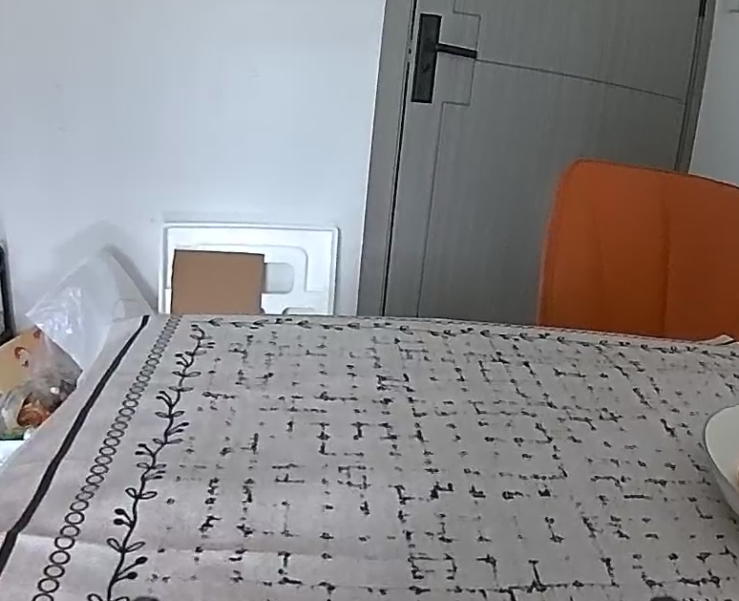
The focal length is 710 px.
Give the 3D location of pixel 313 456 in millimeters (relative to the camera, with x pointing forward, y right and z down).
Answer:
(440, -36, 97)

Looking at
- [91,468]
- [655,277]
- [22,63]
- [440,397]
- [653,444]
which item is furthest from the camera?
[22,63]

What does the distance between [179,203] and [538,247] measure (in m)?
0.986

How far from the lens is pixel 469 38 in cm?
176.6

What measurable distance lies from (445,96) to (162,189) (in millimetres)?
778

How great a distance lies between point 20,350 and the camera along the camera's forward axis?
171.8 cm

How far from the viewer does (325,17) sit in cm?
173.3

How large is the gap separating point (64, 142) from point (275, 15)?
0.648m

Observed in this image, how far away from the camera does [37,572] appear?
1.030ft

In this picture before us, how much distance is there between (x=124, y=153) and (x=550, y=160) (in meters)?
1.140

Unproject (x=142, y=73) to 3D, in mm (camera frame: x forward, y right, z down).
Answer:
(1741, -591, -615)

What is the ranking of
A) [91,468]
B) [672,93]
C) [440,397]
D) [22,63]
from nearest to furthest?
[91,468], [440,397], [22,63], [672,93]

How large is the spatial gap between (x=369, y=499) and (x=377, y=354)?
0.730 feet

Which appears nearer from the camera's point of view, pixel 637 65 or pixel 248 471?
pixel 248 471

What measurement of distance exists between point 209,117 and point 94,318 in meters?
0.593

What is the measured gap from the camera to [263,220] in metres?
1.891

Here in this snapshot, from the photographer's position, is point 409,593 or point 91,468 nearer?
point 409,593

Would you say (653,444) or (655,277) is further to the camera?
(655,277)

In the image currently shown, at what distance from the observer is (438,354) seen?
0.622 meters

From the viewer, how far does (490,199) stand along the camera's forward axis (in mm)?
1905

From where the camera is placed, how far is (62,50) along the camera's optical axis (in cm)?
169.8

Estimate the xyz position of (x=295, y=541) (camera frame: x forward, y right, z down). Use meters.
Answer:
(0.365, -0.041, 0.128)

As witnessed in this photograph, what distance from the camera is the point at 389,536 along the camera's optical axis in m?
0.377
